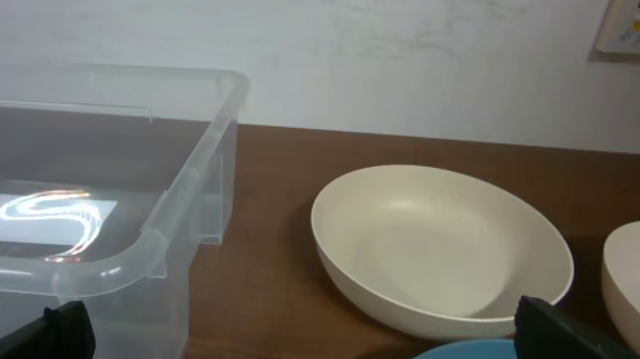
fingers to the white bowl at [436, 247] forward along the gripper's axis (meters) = 0.25
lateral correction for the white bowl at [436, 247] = right
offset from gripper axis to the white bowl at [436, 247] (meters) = 0.13 to the right; 0.16 down
